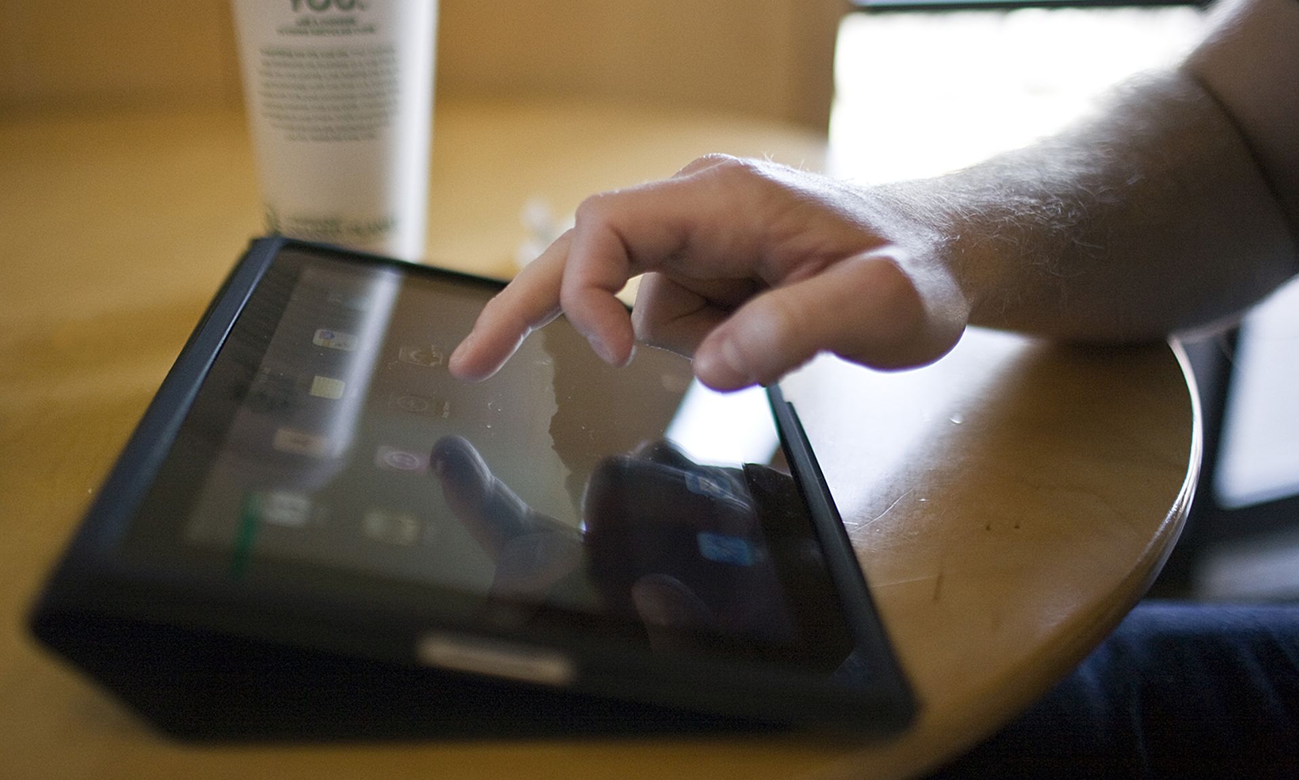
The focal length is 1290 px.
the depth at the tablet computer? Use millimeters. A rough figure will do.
331

